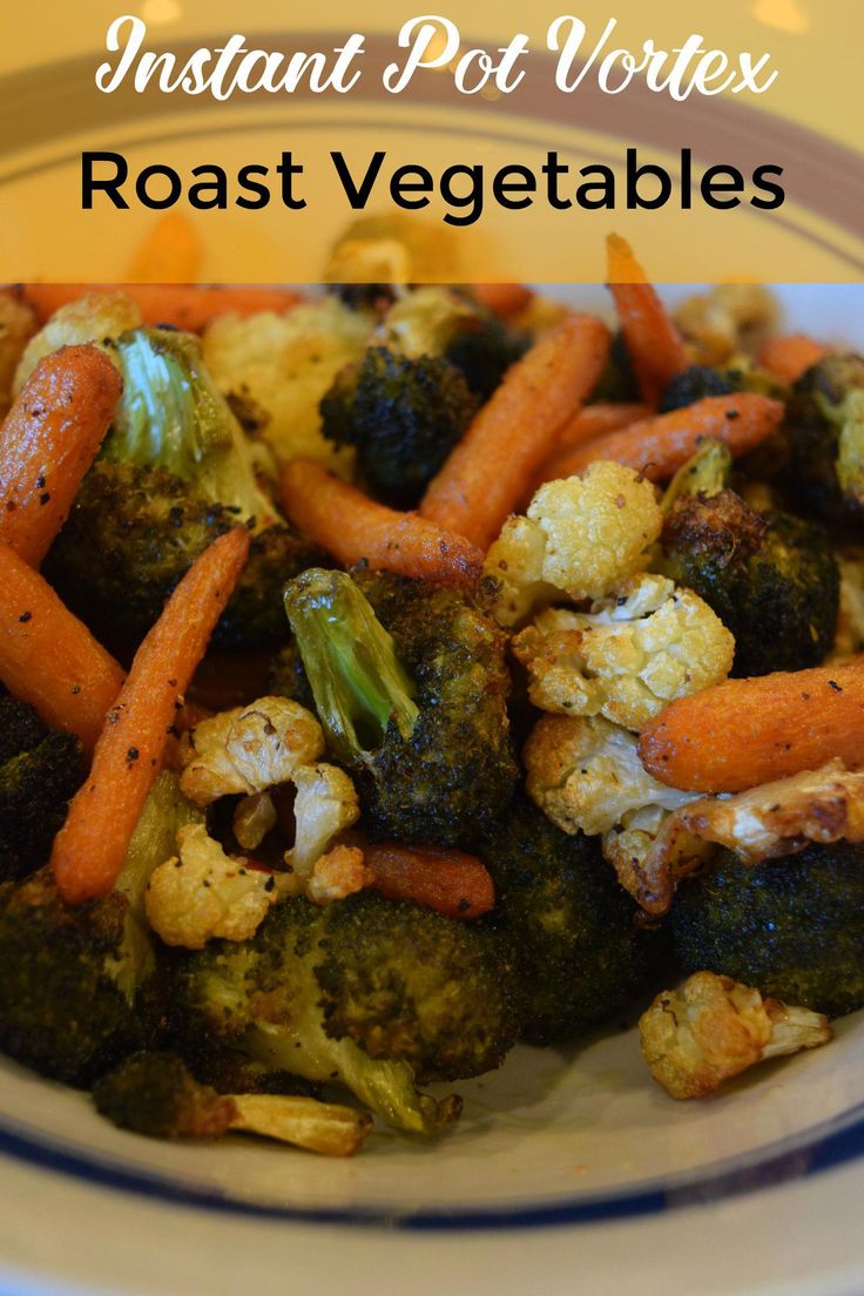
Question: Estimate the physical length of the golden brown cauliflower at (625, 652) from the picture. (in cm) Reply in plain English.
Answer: About 3.0 centimetres, I think.

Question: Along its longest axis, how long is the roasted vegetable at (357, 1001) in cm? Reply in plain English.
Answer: Maybe 4.7 centimetres.

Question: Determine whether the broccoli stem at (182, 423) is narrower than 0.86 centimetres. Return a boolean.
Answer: false

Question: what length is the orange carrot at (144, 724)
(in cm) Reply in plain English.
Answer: It measures roughly 5.7 centimetres.

